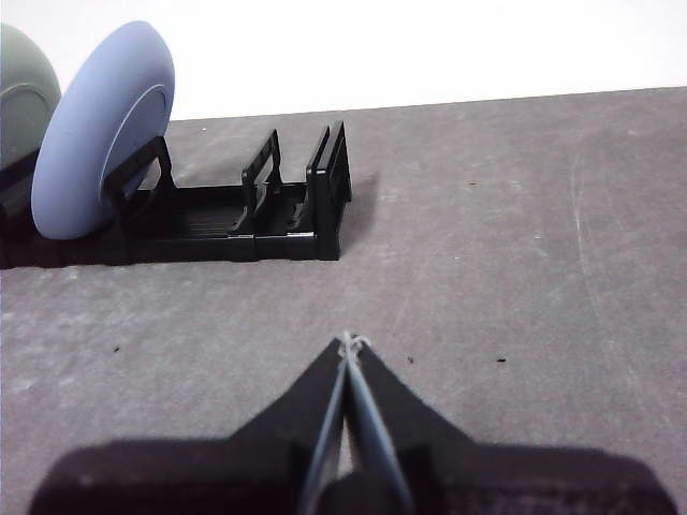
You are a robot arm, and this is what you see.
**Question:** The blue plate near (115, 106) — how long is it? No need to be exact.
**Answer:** 18 centimetres

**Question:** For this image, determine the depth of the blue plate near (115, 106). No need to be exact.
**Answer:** 35 centimetres

